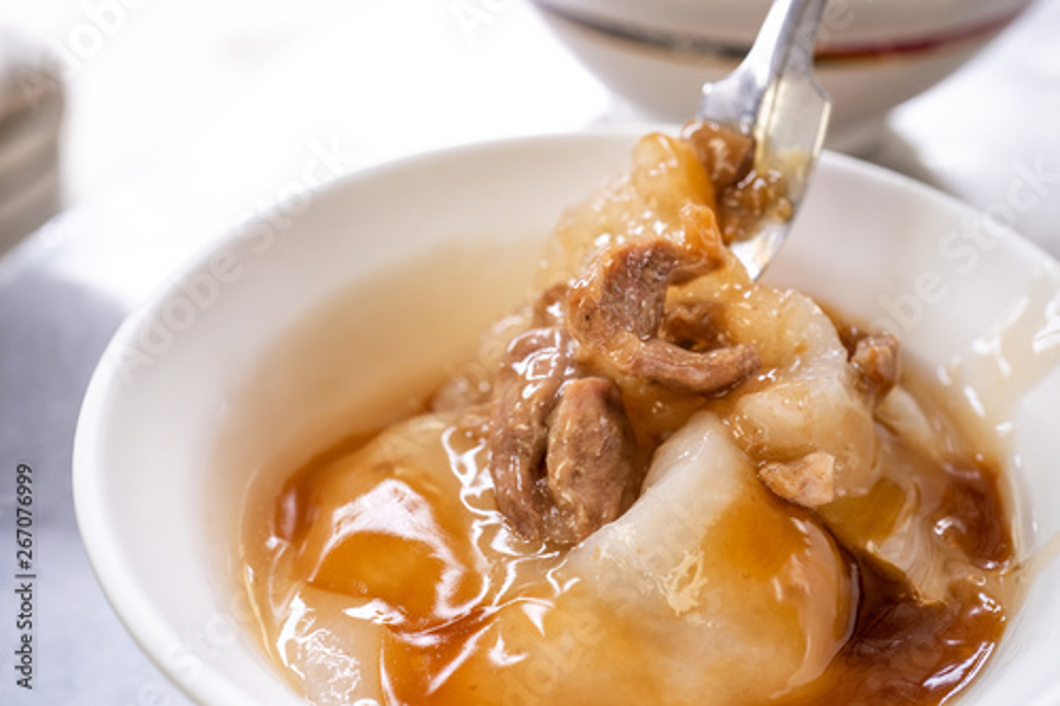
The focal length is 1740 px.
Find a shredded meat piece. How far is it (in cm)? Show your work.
Position in the image: (558, 442)
Edge pixels: (535, 329), (577, 541)
Size in the image = √((577 - 535)² + (541 - 329)²) = 216 px
Actual size ≈ 2.6 cm
Distance from the camera = focal length × actual size / size in the image = 1740 × 2.6 / 216 = 20.9 cm
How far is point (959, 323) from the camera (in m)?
0.236
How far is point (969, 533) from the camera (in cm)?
22.0
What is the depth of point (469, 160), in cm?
25.4
